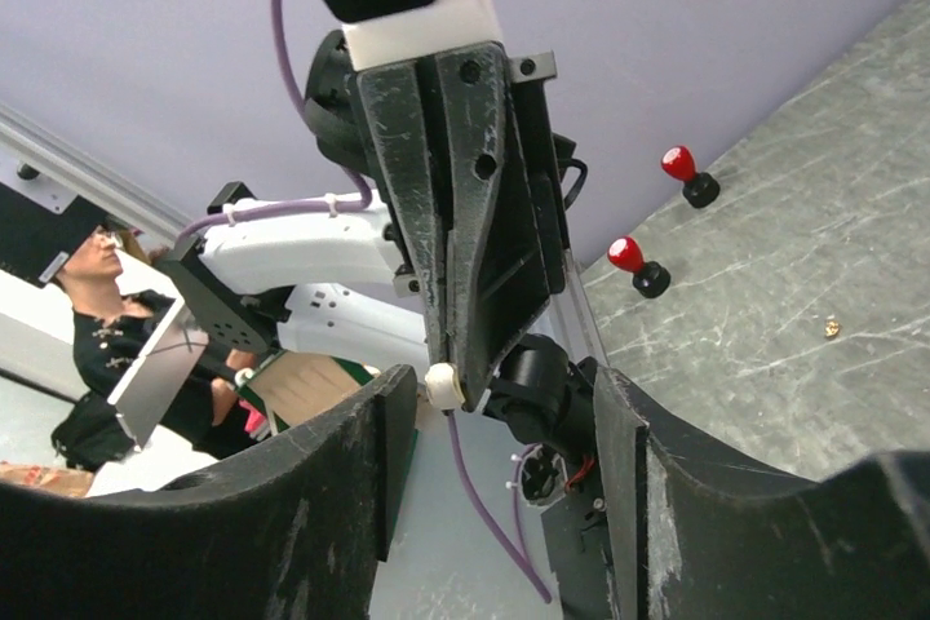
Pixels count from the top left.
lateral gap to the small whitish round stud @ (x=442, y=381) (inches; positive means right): -0.8
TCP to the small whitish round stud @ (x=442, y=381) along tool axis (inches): 0.3
